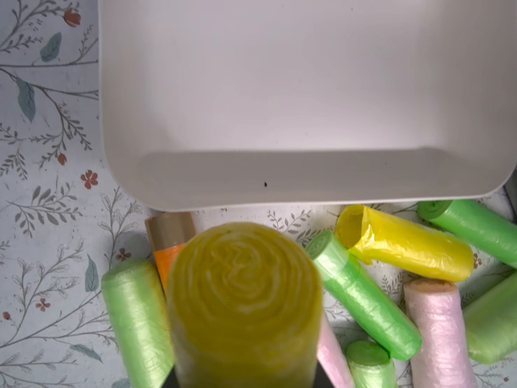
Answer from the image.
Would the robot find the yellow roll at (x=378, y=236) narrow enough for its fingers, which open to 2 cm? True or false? false
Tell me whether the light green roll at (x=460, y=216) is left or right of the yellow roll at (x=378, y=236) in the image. right
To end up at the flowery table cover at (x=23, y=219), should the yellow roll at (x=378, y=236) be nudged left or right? left
